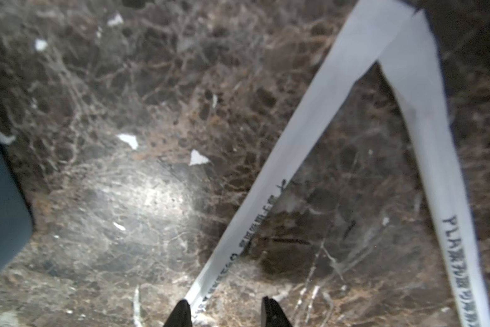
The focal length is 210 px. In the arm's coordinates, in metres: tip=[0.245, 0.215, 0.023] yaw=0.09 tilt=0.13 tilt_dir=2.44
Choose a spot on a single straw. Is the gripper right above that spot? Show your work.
Single straw: at (284, 172)
Where the gripper would land: (228, 281)
Offset right in the picture ≈ 0.022 m
Offset up in the picture ≈ 0.056 m
Picture right, in the arm's axes = (cos(yaw), sin(yaw)) = (cos(0.09), sin(0.09)) = (0.996, 0.090)
Picture up, in the arm's axes = (-sin(yaw), cos(yaw)) = (-0.090, 0.996)
Move = offset right × picture right + offset up × picture up = 0.022 × (0.996, 0.090) + 0.056 × (-0.090, 0.996) = (0.017, 0.058) m
Target = tip + move = (0.245, 0.215) + (0.017, 0.058) = (0.262, 0.273) m
Distance to move = √(0.017² + 0.058²) = 0.060 m
Lined up (within 0.02 m)? 0.060 ≥ 0.02, so no
